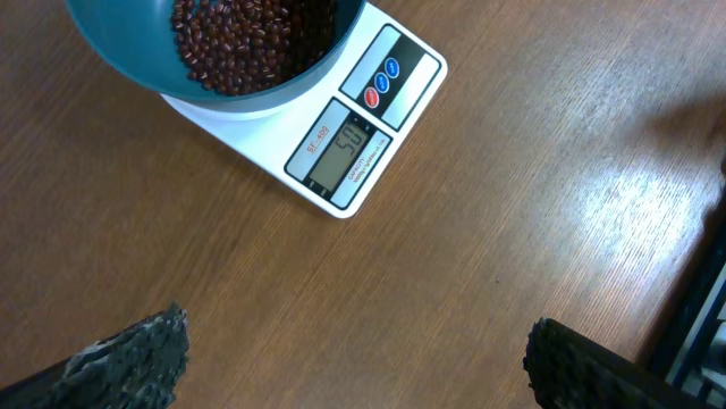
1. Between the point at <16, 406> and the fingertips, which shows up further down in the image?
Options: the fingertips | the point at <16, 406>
the point at <16, 406>
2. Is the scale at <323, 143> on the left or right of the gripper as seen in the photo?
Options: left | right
left
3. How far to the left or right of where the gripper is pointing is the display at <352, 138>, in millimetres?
left: 9 mm
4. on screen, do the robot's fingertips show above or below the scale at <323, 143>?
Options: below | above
below
